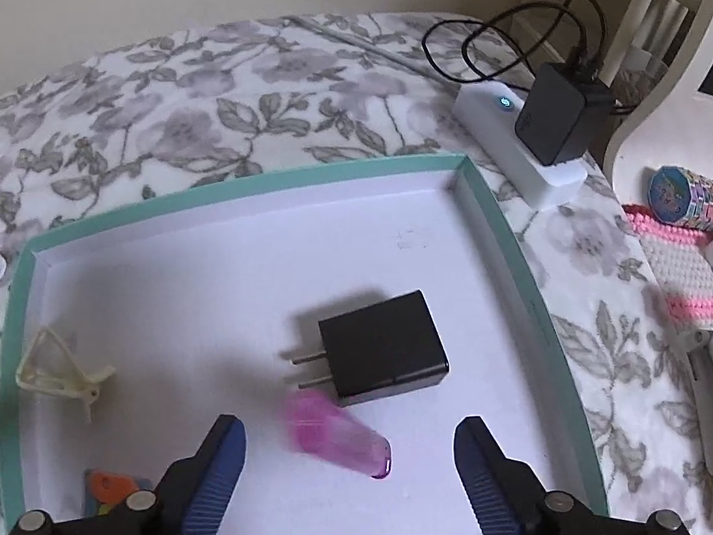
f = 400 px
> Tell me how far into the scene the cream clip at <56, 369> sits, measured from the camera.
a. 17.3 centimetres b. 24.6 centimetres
a
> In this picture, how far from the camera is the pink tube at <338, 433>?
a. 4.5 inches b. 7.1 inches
b
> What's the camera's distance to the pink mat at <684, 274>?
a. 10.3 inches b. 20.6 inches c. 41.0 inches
a
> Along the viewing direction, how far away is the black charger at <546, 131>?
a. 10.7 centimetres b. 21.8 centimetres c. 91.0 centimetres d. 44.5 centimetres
b
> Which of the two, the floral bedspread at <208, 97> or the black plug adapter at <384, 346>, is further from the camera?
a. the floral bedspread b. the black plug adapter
a
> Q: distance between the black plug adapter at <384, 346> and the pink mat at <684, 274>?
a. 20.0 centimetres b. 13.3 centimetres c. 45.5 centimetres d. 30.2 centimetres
d
